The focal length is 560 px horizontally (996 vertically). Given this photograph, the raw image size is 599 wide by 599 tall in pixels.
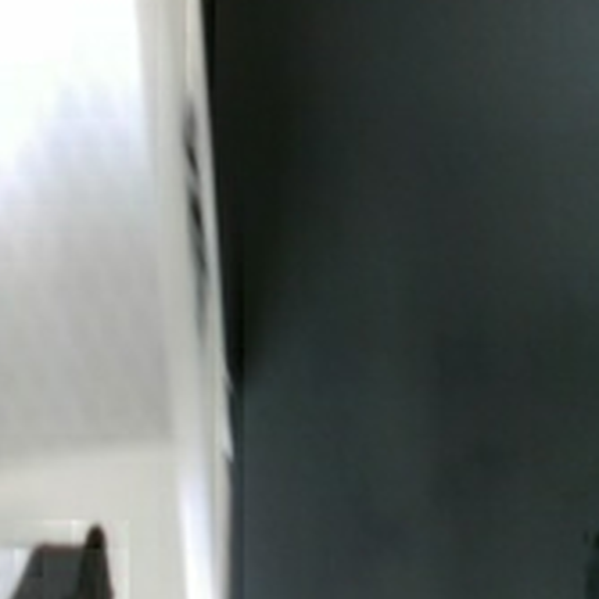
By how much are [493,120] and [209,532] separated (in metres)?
0.082

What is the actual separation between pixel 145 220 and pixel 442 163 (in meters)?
0.068

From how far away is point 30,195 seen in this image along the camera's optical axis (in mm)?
123

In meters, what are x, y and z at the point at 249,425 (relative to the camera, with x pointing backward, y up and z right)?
(-0.141, -0.018, -0.012)

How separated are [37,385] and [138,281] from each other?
0.027 meters

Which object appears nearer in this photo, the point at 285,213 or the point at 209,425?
the point at 209,425

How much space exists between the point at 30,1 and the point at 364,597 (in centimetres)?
11.4

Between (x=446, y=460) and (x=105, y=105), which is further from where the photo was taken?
(x=446, y=460)

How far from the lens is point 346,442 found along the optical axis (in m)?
0.144

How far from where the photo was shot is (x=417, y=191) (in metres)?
0.132

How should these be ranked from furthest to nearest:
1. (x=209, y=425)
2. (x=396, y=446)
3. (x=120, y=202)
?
(x=396, y=446) > (x=120, y=202) > (x=209, y=425)

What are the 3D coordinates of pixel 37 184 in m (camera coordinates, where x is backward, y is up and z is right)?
(-0.122, 0.014, -0.056)

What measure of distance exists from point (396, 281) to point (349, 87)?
0.029 metres

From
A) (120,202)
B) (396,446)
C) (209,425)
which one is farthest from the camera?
(396,446)

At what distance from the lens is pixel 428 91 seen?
5.01 inches

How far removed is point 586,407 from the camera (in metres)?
0.148

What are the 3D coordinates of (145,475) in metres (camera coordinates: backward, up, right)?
(-0.129, -0.022, -0.035)

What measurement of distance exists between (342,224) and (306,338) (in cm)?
1.8

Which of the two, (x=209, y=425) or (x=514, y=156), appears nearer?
(x=209, y=425)

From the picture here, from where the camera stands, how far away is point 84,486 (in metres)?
0.128

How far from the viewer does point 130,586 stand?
0.352 feet

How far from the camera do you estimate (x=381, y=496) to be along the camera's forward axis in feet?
0.488

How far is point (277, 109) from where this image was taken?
4.94 inches
